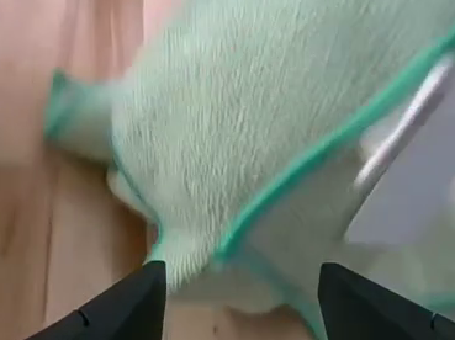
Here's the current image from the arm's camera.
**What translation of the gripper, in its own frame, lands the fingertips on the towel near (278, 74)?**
right 0.4 inches, then up 2.1 inches, then forward 1.3 inches

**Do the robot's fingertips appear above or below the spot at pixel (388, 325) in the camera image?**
above

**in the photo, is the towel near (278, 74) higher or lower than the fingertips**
higher

